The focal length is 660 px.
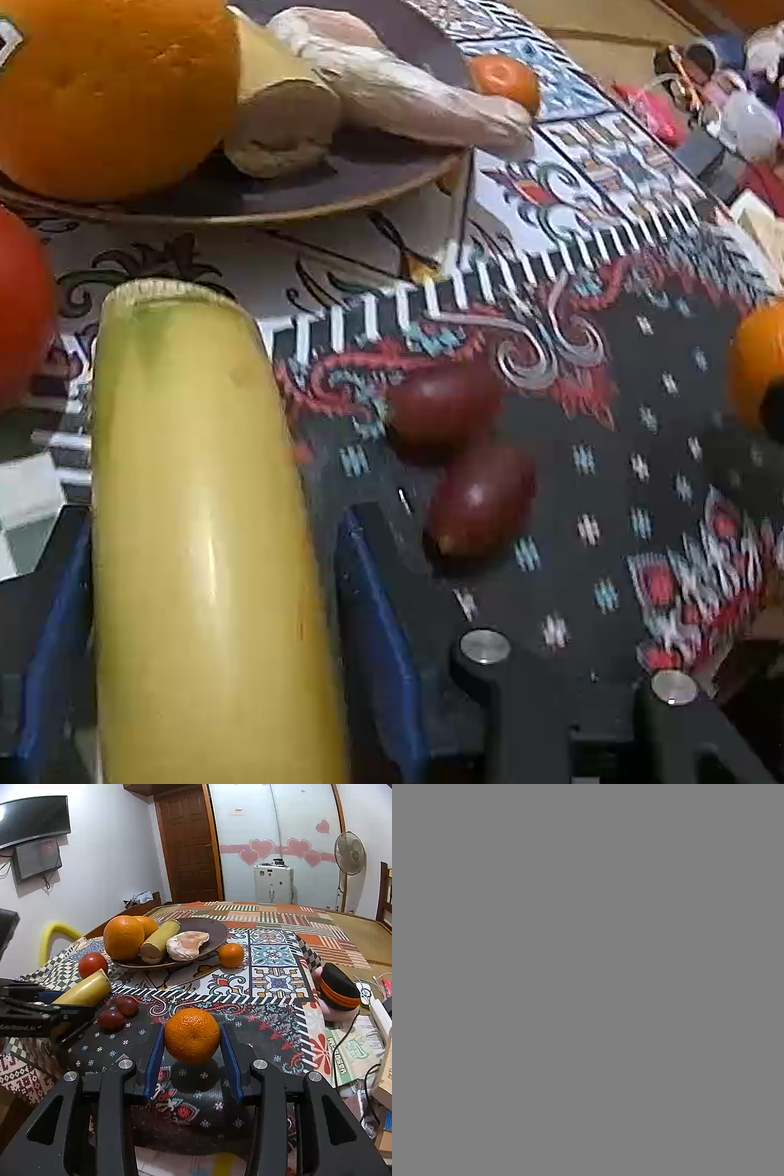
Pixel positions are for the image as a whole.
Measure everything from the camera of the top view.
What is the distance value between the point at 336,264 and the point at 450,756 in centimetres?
13.4

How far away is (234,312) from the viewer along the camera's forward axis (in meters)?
0.122

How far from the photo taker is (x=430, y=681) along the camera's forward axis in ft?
0.256

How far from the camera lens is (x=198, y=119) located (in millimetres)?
127

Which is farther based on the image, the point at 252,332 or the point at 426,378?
the point at 426,378

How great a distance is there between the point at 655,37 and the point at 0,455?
47.61 inches

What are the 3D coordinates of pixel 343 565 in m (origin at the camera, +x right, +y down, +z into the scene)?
(-0.008, 0.030, 0.111)

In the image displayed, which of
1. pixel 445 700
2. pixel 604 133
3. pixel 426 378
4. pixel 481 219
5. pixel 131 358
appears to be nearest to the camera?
pixel 445 700

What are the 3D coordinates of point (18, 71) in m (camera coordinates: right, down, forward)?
(-0.071, -0.065, 0.103)

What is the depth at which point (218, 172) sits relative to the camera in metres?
0.164

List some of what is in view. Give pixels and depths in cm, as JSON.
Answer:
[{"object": "pale peeled fruit", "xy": [395, 80], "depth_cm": 16.8}, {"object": "dark brown plate", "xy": [395, 159], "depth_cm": 18.1}]

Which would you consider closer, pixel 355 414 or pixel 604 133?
pixel 355 414

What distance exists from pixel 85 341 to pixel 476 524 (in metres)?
0.098

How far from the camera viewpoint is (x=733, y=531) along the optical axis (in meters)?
0.165

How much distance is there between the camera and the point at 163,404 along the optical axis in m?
0.101

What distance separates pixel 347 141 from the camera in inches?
7.34

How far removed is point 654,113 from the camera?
2.423 ft

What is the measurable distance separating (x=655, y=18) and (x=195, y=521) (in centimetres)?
134.7
